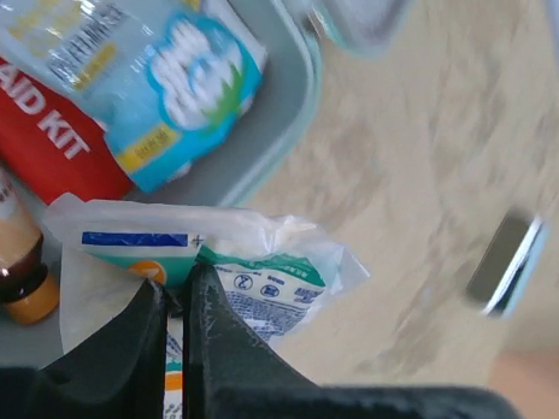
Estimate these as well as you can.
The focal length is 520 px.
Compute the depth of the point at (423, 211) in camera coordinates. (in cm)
~47.8 centimeters.
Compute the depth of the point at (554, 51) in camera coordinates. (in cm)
~51.2 centimeters.
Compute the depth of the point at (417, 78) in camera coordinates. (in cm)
~42.3 centimeters.
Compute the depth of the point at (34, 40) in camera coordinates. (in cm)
~21.5 centimeters.
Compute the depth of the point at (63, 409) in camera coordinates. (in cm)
~3.8 centimeters.
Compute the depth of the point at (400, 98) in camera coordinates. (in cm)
~41.9 centimeters.
